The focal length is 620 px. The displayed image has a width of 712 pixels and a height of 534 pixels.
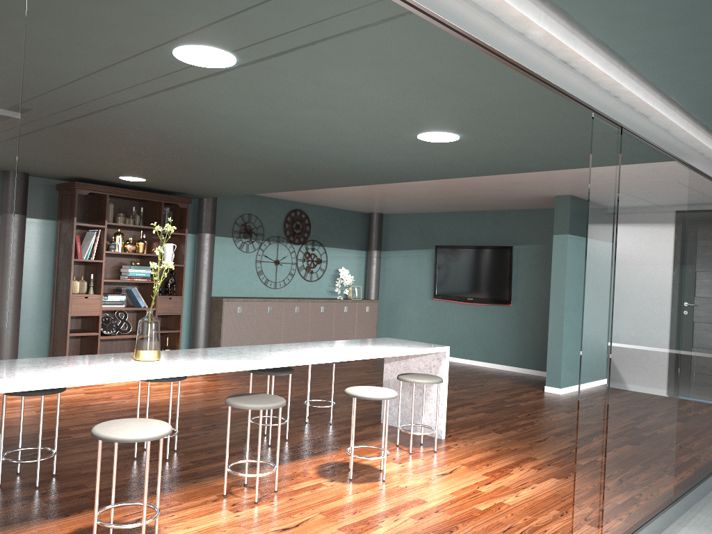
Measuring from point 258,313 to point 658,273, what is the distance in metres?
5.79

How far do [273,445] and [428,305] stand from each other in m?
5.51

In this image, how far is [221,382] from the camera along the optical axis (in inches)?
253

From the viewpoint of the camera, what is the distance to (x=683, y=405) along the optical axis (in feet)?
11.0

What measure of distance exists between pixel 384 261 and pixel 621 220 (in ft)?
24.7

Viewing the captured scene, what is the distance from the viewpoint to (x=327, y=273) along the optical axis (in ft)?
31.2

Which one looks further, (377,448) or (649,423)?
(377,448)

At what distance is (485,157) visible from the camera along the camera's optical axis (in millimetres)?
4120

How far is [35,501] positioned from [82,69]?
2084mm

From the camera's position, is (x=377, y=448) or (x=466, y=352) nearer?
(x=377, y=448)

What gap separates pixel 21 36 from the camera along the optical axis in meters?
0.89

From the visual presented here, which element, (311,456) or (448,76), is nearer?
(448,76)

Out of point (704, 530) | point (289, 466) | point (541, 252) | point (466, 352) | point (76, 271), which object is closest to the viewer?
point (704, 530)

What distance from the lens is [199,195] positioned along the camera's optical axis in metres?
7.20

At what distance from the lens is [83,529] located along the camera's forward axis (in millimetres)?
2754

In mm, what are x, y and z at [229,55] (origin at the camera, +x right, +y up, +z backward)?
(-494, 825, -2403)

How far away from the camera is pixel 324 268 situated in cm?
946

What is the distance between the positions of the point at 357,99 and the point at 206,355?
165cm

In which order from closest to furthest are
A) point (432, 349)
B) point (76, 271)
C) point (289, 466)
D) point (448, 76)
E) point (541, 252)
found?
point (448, 76) → point (289, 466) → point (432, 349) → point (76, 271) → point (541, 252)

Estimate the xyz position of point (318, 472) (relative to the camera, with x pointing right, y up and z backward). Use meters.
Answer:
(-0.23, -1.24, -3.72)

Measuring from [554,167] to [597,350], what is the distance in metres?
2.16

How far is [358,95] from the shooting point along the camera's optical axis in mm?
2859

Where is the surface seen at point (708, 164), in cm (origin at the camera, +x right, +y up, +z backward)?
(200, 58, -350)
